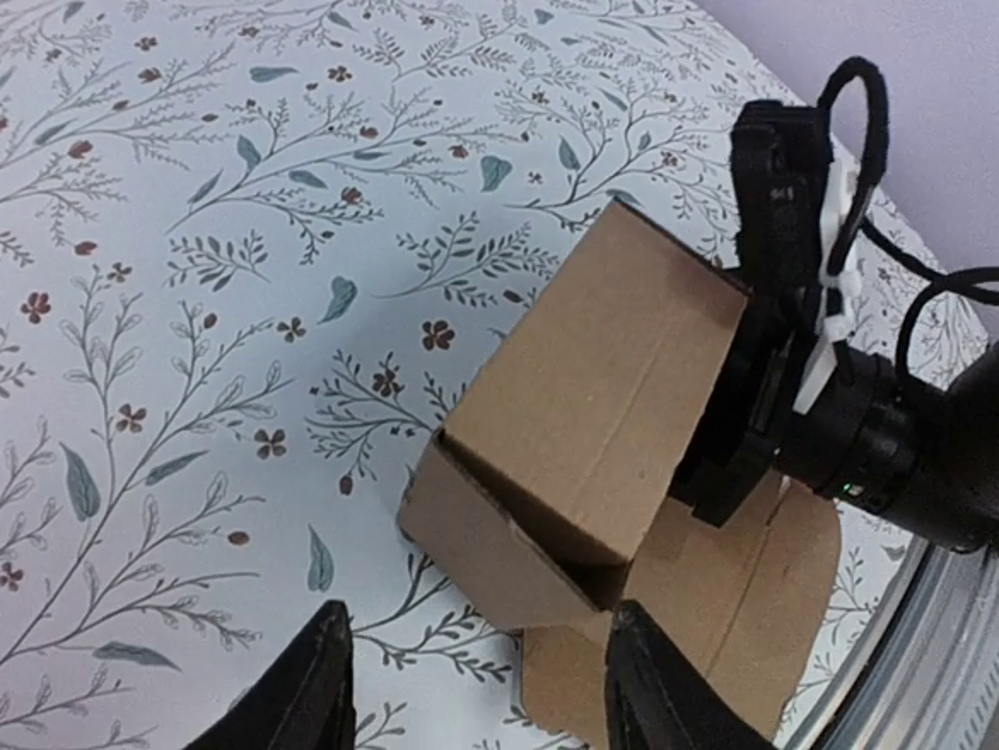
What is the remaining forward travel for the fingers to reach the box @ [537, 494]? Tell me briefly. -> 45 mm from the fingertips.
Where does the box @ [537, 494] sit, left or right, with respect to the gripper? Answer in a sentence. -> It's right for the box @ [537, 494].
